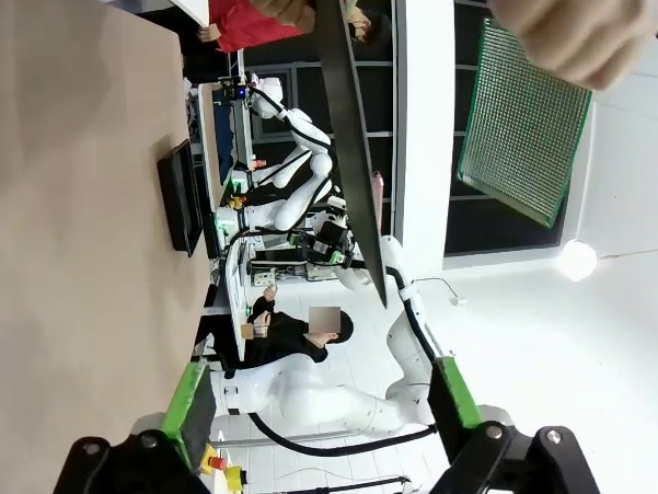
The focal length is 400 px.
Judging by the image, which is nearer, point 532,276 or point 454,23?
point 454,23

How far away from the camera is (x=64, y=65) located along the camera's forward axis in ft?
0.936

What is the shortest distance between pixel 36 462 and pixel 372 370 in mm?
4099

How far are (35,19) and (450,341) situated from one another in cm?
449.1

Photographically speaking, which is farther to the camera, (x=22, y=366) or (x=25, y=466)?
(x=22, y=366)

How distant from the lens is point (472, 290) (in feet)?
16.454

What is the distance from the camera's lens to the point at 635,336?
12.557ft

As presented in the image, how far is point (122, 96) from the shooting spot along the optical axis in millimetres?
440

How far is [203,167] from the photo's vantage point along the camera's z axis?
5.507 ft

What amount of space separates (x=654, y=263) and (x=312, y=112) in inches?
190.04

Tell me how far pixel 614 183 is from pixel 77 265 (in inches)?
235.70

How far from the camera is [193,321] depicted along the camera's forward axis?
0.747 metres

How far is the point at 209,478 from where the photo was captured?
3.258 ft

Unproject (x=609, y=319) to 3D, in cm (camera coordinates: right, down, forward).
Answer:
(364.0, 91.2, 418.6)

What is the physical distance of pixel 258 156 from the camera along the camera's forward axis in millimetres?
4680

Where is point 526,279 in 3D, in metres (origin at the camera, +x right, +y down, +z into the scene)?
(2.810, 0.455, 5.170)

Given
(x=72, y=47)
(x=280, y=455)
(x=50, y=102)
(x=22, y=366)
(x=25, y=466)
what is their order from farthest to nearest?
(x=280, y=455) > (x=72, y=47) > (x=50, y=102) > (x=22, y=366) > (x=25, y=466)

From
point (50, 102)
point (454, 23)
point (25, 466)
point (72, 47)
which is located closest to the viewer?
point (25, 466)

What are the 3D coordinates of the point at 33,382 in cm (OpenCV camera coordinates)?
(-21.7, 9.8, 22.1)

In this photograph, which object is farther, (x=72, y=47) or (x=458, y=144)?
(x=458, y=144)

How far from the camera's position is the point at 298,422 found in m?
0.855

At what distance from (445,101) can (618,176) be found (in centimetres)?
268.1

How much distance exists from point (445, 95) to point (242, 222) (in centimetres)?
355.9
